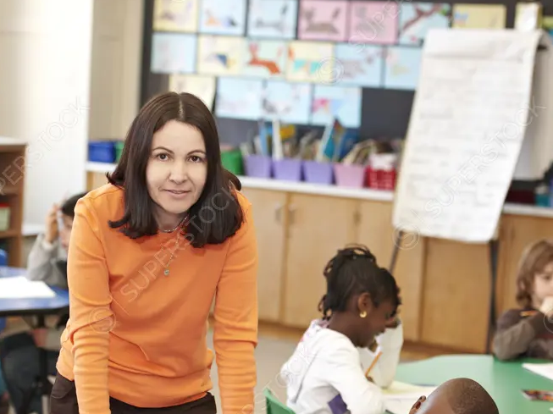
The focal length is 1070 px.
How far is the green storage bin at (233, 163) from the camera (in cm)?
650.0
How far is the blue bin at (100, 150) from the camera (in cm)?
673.0
